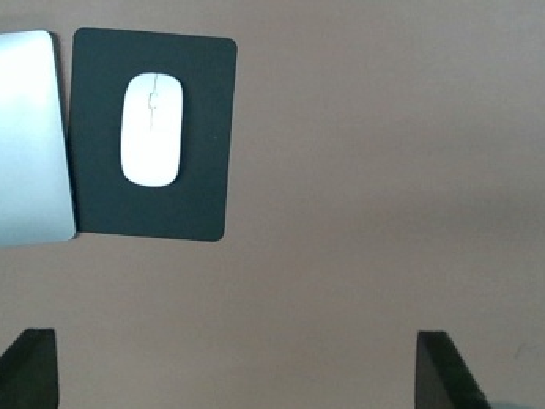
(1) In the robot's view, is the white mouse narrower than 0.1 metres?
Solution: yes
(2) Which way must the white mouse move to be centred horizontally in the photo, right or left?
Solution: right
